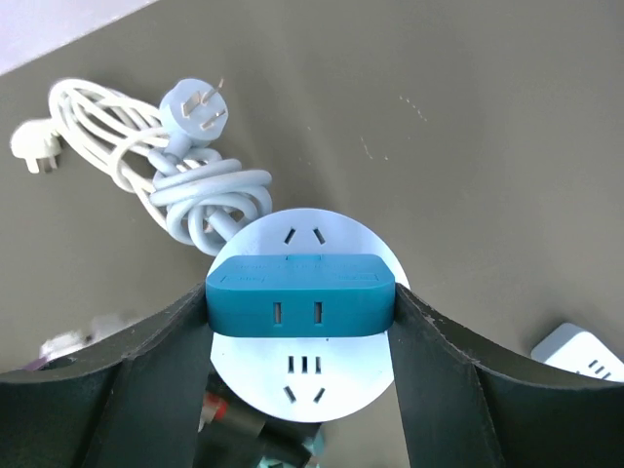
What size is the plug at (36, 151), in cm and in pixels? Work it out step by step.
True size ≈ 4.8 cm
Opposite edges: (27, 121), (43, 172)
Size in the image = √((43 − 27)² + (172 − 121)²) = 53 px
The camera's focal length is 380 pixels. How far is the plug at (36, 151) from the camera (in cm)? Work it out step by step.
Depth = focal length × true size / size in the image = 380 × 4.8 / 53 = 34.4 cm
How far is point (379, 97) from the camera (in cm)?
30.3
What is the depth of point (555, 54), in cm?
28.4
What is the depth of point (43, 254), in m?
0.35
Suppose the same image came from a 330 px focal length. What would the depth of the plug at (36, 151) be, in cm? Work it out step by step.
Depth = focal length × true size / size in the image = 330 × 4.8 / 53 = 29.9 cm
